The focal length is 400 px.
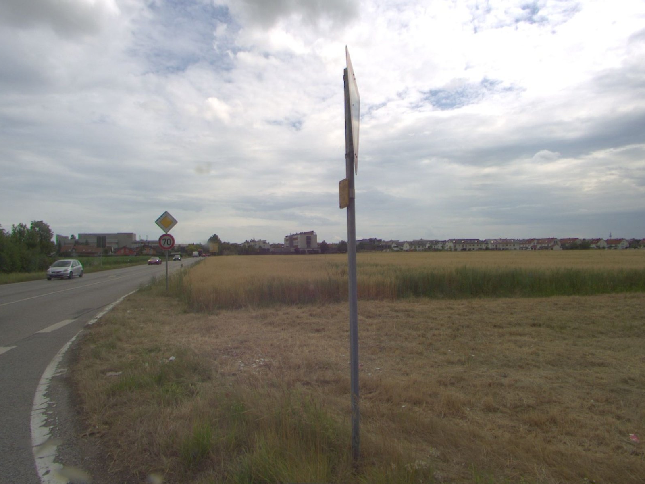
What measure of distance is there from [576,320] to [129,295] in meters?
13.5

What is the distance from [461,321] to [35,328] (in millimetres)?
9275

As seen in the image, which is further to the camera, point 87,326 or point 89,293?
point 89,293

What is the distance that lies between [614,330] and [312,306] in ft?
22.9

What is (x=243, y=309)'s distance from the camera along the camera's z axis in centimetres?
1066

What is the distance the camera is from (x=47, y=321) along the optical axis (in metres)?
8.92

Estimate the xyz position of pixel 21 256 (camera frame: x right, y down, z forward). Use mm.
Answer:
(-32753, 1503, 41151)

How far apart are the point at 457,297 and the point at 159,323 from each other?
973 cm

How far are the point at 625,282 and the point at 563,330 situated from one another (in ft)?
35.9

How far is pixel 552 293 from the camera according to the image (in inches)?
587

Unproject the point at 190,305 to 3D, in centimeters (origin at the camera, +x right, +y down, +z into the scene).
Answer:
(-419, 192, 1226)

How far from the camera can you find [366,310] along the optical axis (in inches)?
420

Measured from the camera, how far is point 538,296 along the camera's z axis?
14600mm

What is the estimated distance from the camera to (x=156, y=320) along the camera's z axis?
884cm

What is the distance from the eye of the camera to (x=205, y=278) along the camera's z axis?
1610cm

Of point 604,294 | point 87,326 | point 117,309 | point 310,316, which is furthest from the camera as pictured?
point 604,294

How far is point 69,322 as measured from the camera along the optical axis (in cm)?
864

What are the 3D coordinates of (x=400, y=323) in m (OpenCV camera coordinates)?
(1.69, 1.72, 8.80)

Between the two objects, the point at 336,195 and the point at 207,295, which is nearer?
the point at 336,195

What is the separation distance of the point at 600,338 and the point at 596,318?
110 inches

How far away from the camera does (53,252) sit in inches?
2099

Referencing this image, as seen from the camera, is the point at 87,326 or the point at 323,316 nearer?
the point at 87,326

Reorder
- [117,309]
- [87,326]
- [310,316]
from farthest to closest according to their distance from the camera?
[117,309]
[310,316]
[87,326]
